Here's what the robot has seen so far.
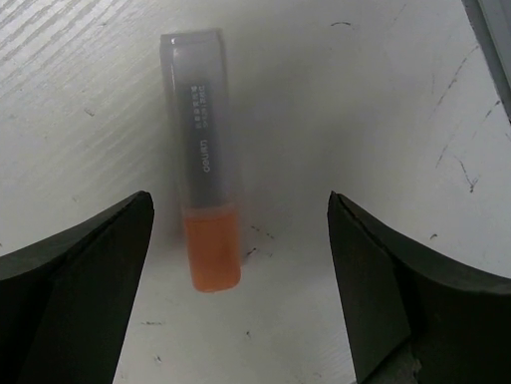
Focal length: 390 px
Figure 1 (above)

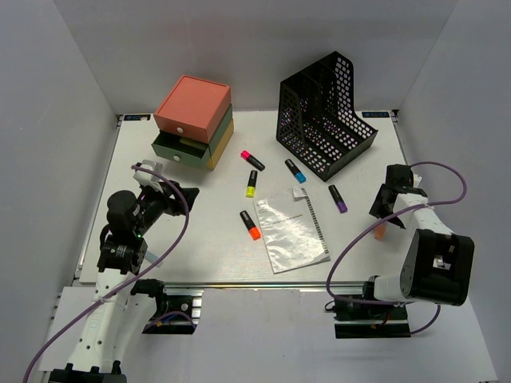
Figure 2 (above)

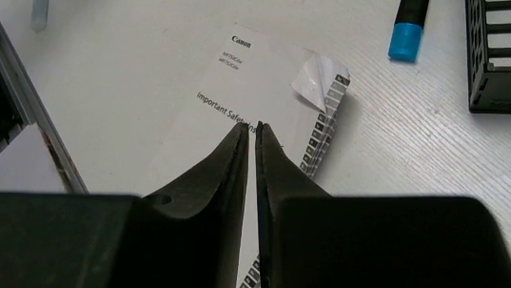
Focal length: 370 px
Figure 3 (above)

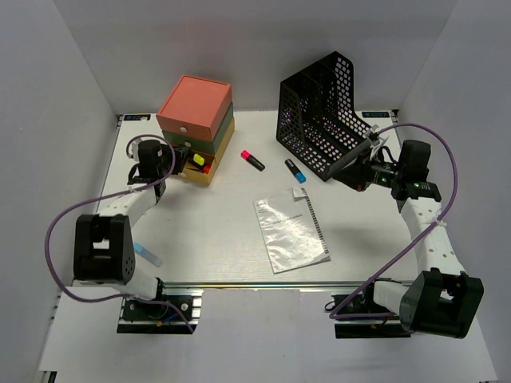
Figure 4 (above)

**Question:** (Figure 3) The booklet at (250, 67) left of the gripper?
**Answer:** Yes

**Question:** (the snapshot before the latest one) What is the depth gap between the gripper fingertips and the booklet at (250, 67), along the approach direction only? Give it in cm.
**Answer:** Approximately 19.9 centimetres

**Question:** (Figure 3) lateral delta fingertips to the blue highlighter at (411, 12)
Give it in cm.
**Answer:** Right: 14.3 centimetres

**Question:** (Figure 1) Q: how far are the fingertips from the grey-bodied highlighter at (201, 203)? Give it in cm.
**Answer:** Approximately 2.5 centimetres

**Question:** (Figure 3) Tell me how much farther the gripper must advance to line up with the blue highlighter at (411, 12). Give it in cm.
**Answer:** Approximately 20.5 centimetres

